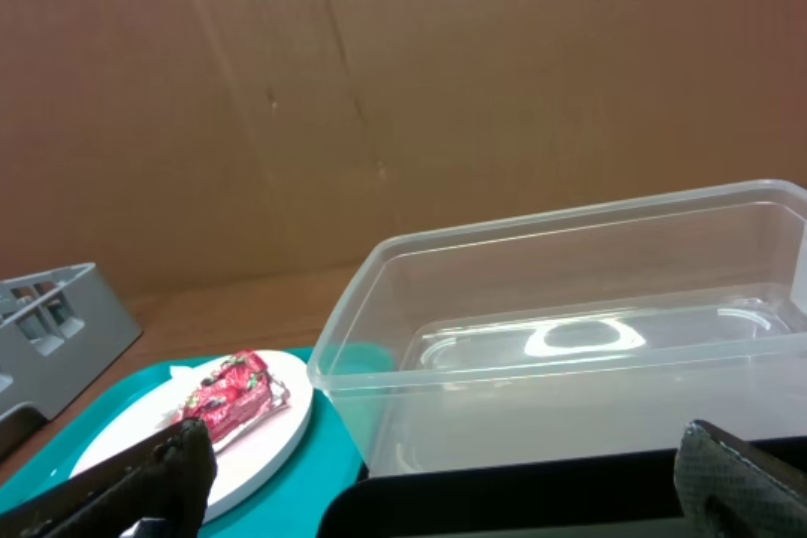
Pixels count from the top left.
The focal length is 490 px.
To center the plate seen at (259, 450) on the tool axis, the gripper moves 13.7 cm left and 20.1 cm down.
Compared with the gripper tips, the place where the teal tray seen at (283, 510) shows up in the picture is lower.
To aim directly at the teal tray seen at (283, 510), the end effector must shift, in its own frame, down.
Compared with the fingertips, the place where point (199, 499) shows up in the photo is lower.
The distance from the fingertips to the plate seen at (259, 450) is 31.2 cm.
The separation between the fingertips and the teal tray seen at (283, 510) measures 27.3 cm.
